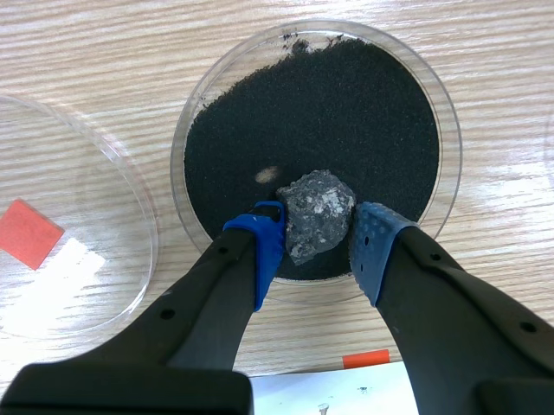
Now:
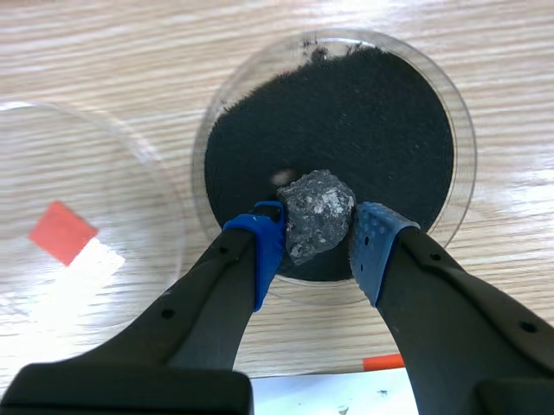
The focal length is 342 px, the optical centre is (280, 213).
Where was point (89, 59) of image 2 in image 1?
[48, 48]
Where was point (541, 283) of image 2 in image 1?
[517, 276]
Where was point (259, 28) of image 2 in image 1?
[230, 18]
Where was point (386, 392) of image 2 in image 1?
[366, 389]
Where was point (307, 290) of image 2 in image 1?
[285, 288]
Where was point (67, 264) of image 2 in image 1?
[32, 267]
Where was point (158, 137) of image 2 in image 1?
[126, 132]
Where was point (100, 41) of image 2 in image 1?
[60, 29]
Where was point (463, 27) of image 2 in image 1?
[439, 19]
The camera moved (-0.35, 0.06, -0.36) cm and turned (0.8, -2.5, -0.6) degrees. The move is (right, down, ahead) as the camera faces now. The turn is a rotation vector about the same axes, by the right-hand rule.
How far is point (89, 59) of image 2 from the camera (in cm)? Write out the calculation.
Same point in image 1: (48, 48)
Lens distortion: small
Corrected for the turn = (48, 48) rotated by (-0.8, 2.5, 0.6) degrees = (72, 56)
Disparity in x = 72 - 89 = -17 px
Pixels from centre = 72 - 280 = -208 px
Depth = (focal length * move right - pixels from centre * move ahead) / disparity = (342 * (-0.35) - (-208) * (-0.36)) / (-17) = (-119.7 - 74.88) / (-17) = -194.58 / (-17) = 11.4 cm
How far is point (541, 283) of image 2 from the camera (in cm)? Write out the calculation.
Same point in image 1: (517, 276)
Lens distortion: small
Corrected for the turn = (517, 276) rotated by (-0.8, 2.5, 0.6) degrees = (540, 286)
Disparity in y = 286 - 283 = 3 px, too small to triangulate
Depth: about 14.7 cm
